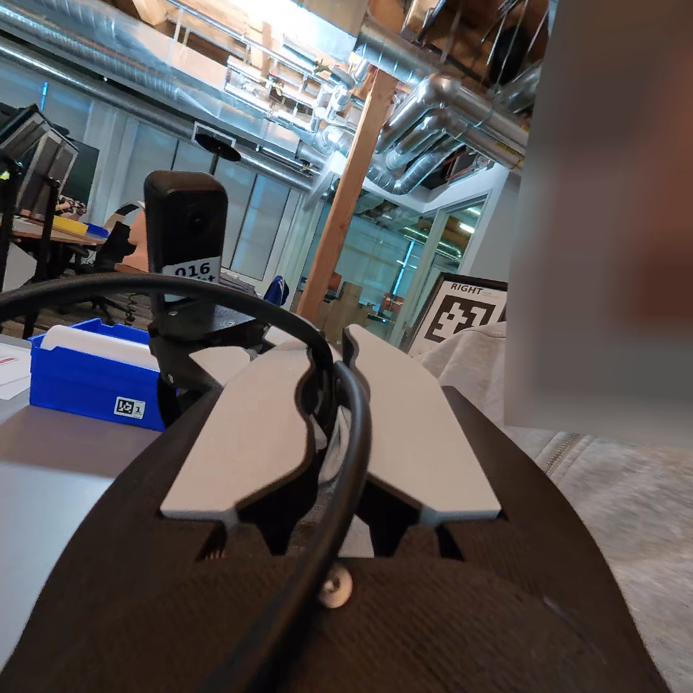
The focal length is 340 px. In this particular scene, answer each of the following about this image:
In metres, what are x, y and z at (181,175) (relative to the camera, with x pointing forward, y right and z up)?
(0.196, -0.095, 0.098)

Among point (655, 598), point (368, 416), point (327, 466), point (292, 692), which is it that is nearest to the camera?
point (292, 692)

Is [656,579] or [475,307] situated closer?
[656,579]

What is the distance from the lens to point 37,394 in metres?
0.484

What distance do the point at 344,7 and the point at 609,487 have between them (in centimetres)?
299.1

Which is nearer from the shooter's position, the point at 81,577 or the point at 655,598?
the point at 81,577

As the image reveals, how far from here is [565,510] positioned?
0.211ft

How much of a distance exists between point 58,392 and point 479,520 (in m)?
0.619

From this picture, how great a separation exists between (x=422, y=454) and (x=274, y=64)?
5.476 metres

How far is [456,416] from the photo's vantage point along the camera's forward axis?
3.36 inches

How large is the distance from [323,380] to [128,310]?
14.846 feet

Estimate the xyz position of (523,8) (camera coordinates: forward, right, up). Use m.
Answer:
(2.564, 1.283, 2.448)

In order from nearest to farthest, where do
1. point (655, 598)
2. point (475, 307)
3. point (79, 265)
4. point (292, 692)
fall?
point (292, 692) → point (655, 598) → point (475, 307) → point (79, 265)

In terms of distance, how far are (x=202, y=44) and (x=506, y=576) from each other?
6.106m

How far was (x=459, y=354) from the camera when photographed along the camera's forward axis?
0.407 metres

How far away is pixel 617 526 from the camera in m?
0.239

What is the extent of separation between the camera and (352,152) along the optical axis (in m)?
2.944

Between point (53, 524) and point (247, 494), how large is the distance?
39.6cm

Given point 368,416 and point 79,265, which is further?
point 79,265

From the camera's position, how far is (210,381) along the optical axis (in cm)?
16.9

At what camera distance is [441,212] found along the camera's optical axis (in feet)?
13.774

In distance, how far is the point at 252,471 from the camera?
0.070 m

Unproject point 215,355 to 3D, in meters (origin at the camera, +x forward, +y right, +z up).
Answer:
(0.192, -0.074, -0.006)
